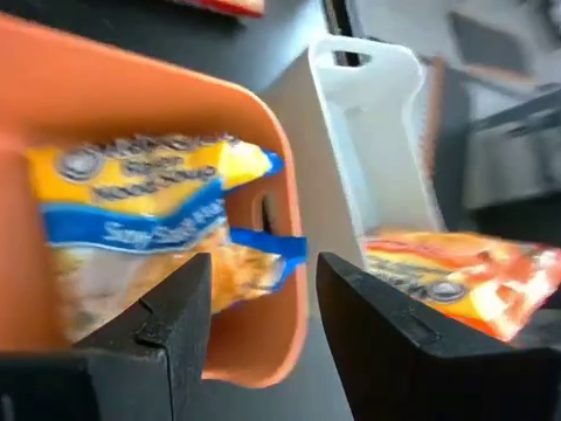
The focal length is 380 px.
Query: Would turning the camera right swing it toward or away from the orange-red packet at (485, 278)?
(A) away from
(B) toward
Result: B
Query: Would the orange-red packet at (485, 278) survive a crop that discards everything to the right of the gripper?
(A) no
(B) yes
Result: A
